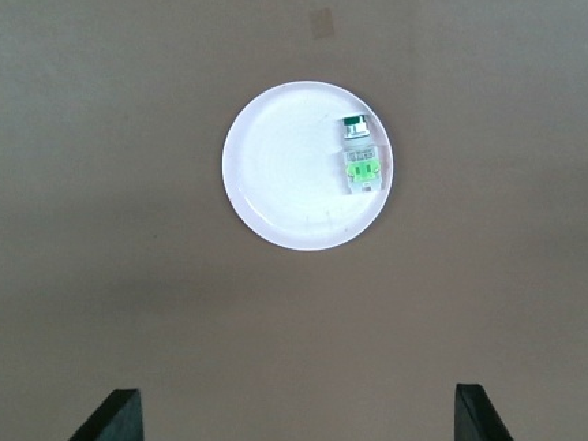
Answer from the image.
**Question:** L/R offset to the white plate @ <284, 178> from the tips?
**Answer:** 4.8 cm to the left, approximately.

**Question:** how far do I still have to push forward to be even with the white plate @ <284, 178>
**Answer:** The white plate @ <284, 178> is 43.1 cm ahead.

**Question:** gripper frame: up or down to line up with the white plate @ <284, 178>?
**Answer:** The gripper should go up.

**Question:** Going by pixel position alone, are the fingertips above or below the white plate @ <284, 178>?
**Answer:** The fingertips appear below the white plate @ <284, 178> in the image.

